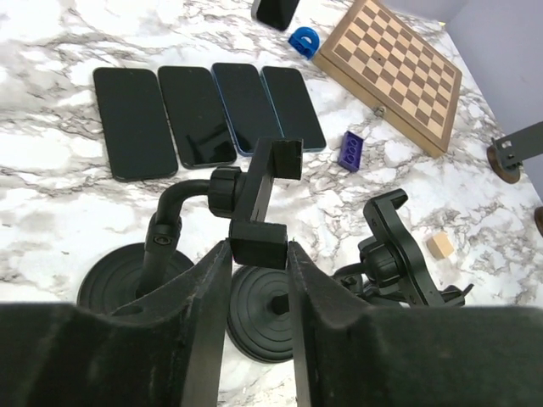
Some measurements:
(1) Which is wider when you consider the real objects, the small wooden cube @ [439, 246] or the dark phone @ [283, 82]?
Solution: dark phone
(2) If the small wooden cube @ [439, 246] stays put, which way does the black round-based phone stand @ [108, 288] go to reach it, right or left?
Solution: right
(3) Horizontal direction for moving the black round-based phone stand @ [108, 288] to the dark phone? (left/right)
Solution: right
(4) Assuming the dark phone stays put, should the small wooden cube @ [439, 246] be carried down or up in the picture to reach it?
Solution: up
